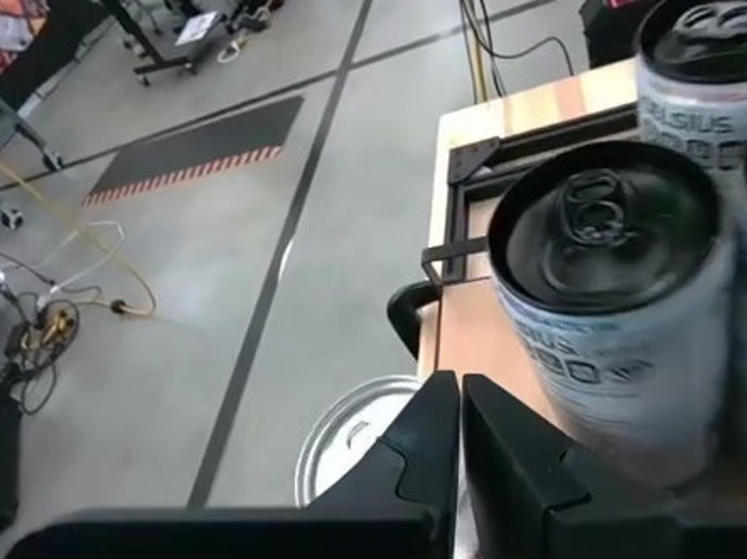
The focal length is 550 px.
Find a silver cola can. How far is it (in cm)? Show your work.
Pixel: (609, 233)
Edges: (503, 303), (727, 319)
Size in pixels = sqrt((727 - 503)^2 + (319 - 303)^2) = 225 px
Actual size: about 5.1 cm
Depth = focal length * actual size / size in pixels = 550 * 5.1 / 225 = 12.5 cm
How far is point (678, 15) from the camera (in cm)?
16.1
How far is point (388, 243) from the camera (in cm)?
190.0
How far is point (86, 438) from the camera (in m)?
1.93
